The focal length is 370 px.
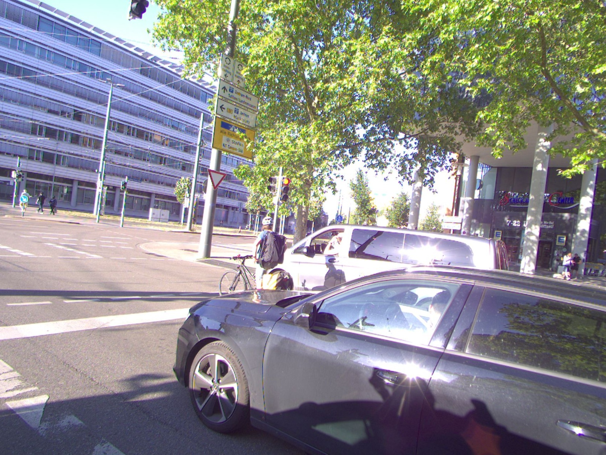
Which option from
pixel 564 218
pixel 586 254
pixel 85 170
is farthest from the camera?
pixel 85 170

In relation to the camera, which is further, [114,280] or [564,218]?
[564,218]

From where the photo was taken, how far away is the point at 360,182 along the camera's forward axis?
125 feet

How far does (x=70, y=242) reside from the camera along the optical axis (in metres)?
15.5

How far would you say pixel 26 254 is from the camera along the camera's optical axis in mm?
10688

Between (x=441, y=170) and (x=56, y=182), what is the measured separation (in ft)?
181

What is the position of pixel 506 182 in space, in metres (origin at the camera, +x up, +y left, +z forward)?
(4.56, -21.65, 38.48)

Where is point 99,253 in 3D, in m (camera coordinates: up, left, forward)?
(-0.86, 6.81, 12.99)

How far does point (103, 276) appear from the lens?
8.72 meters

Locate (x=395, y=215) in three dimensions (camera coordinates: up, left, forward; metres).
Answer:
(1.40, -11.11, 44.19)

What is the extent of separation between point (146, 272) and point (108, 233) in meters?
13.7

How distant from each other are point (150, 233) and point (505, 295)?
27112 mm

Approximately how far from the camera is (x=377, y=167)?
60.2ft

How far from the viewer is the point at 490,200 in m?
37.3

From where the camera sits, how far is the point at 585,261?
25901mm

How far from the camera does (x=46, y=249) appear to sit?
40.1 feet

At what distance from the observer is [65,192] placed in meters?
61.0

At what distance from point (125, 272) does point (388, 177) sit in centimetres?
1200

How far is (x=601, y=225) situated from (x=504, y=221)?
8.10 meters

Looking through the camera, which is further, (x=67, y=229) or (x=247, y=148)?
(x=67, y=229)

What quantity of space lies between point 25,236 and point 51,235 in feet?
6.31

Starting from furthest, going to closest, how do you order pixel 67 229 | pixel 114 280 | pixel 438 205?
pixel 438 205 → pixel 67 229 → pixel 114 280

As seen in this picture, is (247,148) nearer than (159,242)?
Yes
